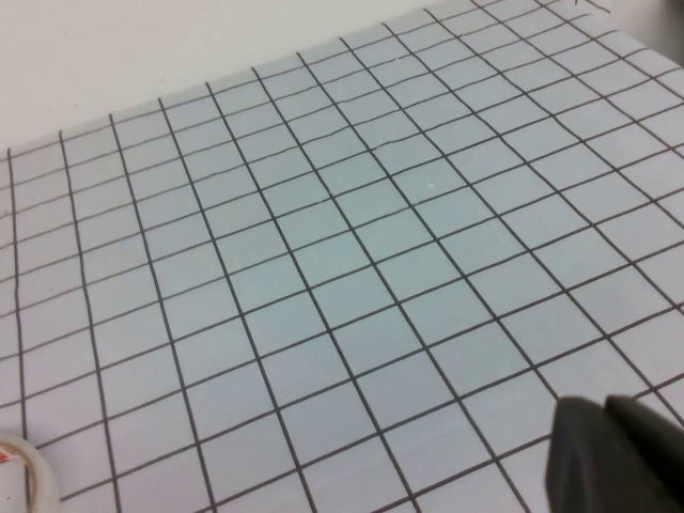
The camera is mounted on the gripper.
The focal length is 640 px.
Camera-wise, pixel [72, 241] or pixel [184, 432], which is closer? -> Pixel [184, 432].
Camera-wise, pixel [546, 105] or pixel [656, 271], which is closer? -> Pixel [656, 271].
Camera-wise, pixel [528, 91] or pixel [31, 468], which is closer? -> Pixel [31, 468].
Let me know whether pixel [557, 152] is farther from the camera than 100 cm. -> no
